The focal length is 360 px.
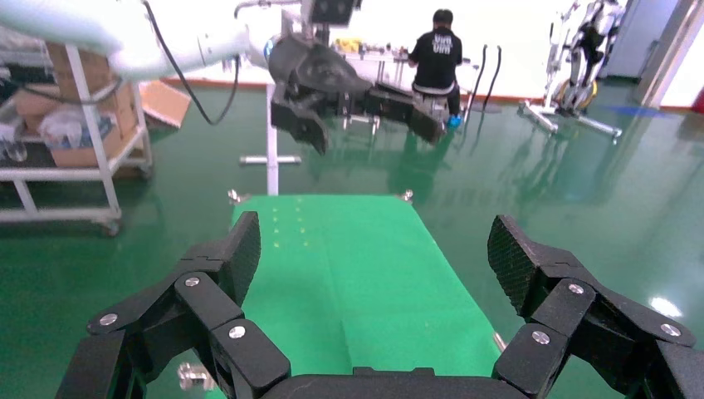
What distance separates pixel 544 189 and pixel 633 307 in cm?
353.5

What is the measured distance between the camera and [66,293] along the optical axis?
176.2cm

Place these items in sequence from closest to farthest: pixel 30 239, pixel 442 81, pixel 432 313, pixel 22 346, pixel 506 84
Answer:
pixel 432 313, pixel 22 346, pixel 30 239, pixel 442 81, pixel 506 84

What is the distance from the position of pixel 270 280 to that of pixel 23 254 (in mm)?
1943

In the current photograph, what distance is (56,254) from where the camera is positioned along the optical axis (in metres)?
2.015

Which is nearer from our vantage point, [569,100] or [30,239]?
[30,239]

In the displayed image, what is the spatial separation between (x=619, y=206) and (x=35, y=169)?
13.402ft

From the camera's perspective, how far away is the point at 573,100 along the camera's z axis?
4.689m

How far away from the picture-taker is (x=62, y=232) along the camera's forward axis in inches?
86.64

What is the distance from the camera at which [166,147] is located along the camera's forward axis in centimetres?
340.1

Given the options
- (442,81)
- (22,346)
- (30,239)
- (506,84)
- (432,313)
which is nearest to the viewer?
(432,313)

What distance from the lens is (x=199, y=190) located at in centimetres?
271.5

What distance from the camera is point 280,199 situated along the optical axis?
1.330 metres

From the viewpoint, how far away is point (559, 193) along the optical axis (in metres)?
3.176

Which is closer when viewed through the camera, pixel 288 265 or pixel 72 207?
pixel 288 265

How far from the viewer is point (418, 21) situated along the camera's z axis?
420.9cm

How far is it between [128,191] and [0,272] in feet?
2.995

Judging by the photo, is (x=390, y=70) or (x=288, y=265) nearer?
(x=288, y=265)

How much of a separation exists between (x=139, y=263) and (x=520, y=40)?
16.057 ft

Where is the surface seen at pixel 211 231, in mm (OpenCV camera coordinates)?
(-900, 176, 2273)

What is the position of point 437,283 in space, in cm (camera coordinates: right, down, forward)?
(22.0, 21.4, 96.5)

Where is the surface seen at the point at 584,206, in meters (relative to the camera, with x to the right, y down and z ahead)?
(1.913, 0.025, 2.984)

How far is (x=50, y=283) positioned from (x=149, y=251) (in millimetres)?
460
